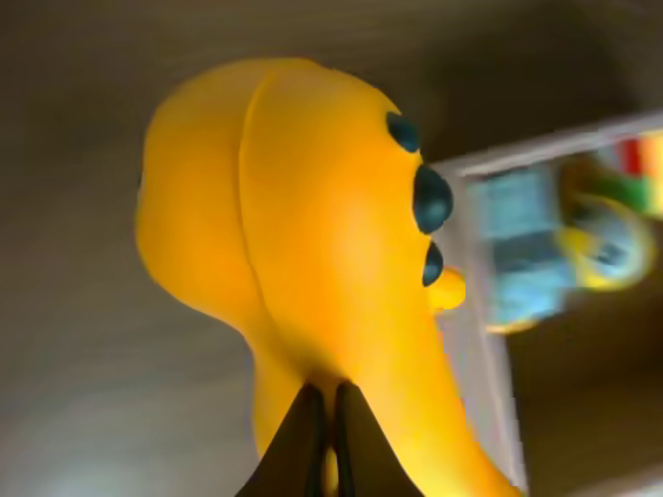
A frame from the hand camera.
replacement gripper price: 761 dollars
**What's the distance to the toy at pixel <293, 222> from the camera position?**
82 mm

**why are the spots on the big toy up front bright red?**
they're actually dark, not red

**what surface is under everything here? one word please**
floor

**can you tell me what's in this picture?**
a big smooth orange-yellow toy with dark spots is right by the black gripper tips, with a light-edged box holding some blurry colorful items off to the right.

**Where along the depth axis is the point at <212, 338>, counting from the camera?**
298 mm

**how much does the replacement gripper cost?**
the replacement gripper costs 761 dollars.

